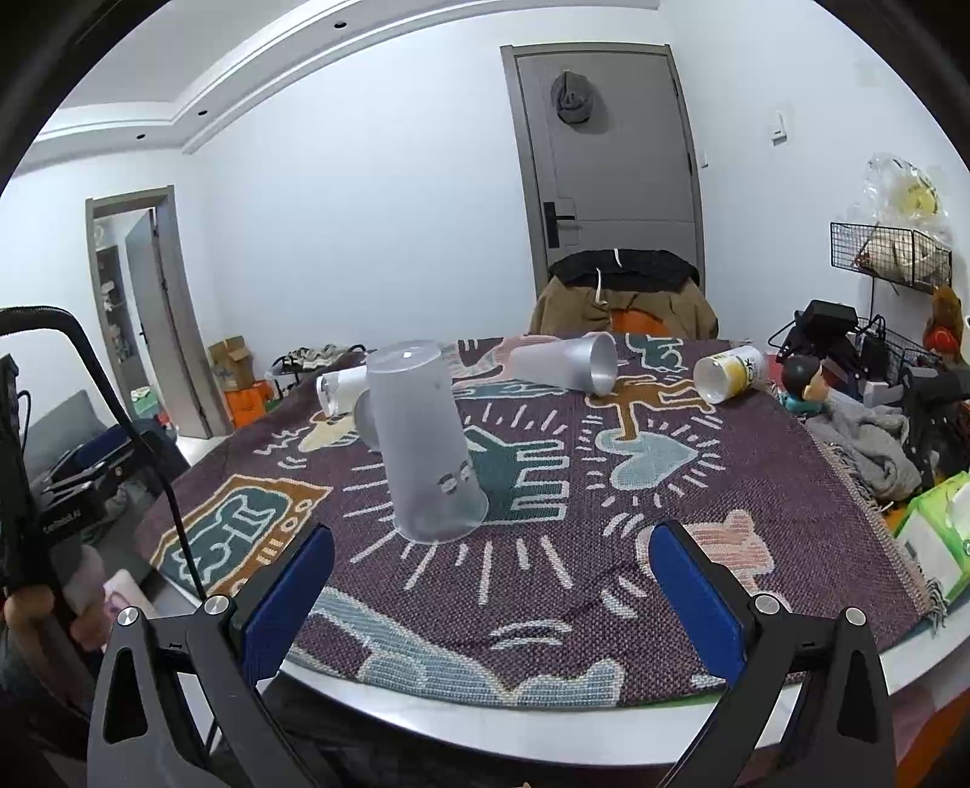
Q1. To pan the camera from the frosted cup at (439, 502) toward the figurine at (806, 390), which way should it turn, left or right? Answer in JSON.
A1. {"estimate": "right"}

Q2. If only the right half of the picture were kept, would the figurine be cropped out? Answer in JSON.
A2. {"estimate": "no"}

